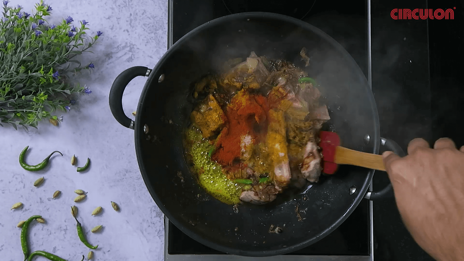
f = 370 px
<question>How far is the wok rim located at x=190, y=227 located from the green chili pepper located at x=25, y=235?</question>
<answer>280 millimeters</answer>
<question>What's the range from the camera to the black wok?</question>
<answer>587 millimeters</answer>
<question>depth of the green chili pepper located at x=25, y=235</question>
<answer>583 millimeters</answer>
